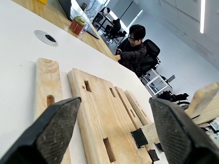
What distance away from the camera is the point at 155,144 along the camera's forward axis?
1.061 ft

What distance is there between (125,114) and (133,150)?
0.08 metres

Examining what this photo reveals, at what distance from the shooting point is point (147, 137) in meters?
0.21

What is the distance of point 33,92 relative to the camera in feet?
0.51

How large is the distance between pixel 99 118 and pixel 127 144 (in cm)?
7.2

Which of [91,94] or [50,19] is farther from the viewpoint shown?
[50,19]

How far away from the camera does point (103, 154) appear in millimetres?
147

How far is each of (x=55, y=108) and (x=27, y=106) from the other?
4.22 inches

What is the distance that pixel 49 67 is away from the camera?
0.19 m

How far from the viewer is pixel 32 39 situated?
0.23 meters

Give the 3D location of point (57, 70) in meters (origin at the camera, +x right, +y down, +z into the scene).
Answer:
(-0.103, -0.036, 0.193)

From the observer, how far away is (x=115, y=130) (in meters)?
0.19

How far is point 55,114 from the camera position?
0.06 m

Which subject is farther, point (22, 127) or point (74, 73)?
point (74, 73)

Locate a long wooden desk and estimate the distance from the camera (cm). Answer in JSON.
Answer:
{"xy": [41, 8], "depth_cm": 39.9}

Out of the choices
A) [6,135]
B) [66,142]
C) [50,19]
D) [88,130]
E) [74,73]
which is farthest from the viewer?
[50,19]

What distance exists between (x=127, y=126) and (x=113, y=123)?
4.5 centimetres

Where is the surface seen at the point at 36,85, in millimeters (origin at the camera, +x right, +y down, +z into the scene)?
(-112, -6, 153)
